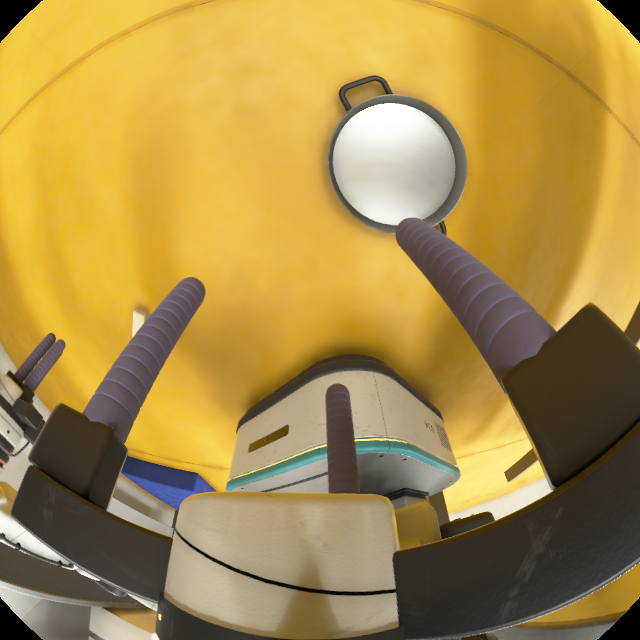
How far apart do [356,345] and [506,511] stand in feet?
12.771

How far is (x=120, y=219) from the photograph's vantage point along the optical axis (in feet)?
1.213

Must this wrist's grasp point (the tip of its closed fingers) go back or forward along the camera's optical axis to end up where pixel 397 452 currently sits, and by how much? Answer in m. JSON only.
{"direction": "forward", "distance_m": 0.214}

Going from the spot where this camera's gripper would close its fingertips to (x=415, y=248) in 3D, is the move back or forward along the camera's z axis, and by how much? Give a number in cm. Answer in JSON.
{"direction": "back", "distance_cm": 5.5}

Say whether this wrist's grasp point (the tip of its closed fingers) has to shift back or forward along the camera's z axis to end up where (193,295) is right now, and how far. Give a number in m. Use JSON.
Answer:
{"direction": "back", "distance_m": 0.028}

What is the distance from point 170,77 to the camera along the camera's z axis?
230 millimetres

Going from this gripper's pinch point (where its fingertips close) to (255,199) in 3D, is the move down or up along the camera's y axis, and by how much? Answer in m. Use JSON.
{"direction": "up", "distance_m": 0.192}

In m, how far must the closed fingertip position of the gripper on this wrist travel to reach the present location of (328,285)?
0.339

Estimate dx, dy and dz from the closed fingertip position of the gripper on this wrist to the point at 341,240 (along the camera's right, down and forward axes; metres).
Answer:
(0.042, -0.131, 0.283)

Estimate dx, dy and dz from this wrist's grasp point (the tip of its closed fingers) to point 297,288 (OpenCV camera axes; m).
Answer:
(-0.038, -0.054, 0.336)

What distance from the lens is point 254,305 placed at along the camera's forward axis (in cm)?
49.6

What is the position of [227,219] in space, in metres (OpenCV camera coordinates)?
(-0.158, -0.172, 0.394)

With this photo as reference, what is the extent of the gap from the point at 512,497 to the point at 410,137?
429.6 cm

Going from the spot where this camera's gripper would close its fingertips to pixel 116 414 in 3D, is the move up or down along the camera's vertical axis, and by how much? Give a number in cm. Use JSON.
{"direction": "down", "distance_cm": 3.3}

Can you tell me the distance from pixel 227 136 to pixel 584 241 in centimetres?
85.2

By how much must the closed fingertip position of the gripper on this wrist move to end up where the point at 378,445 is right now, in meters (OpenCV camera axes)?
(0.093, 0.194, 0.205)

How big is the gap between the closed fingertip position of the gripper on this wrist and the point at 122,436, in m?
0.110

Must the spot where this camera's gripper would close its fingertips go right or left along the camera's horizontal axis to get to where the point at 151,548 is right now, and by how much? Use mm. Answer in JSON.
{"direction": "left", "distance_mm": 30}

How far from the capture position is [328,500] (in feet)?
0.112

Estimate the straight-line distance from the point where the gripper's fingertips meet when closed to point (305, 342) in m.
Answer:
0.416
